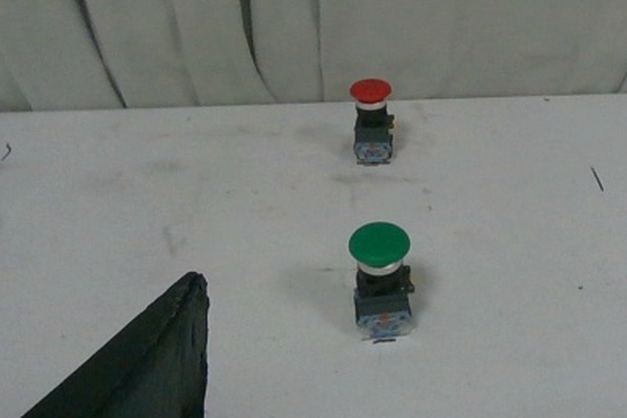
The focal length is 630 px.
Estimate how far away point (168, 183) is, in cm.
59.0
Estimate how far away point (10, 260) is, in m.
0.505
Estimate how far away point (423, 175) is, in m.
0.584
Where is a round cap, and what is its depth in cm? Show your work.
Position in the image: (377, 244)
Endpoints: (349, 245), (409, 245)
Size in pixels = 409 - 349 = 60 px
Physical size: about 3.7 cm
Depth = focal length * physical size / size in pixels = 630 * 3.7 / 60 = 38.9 cm
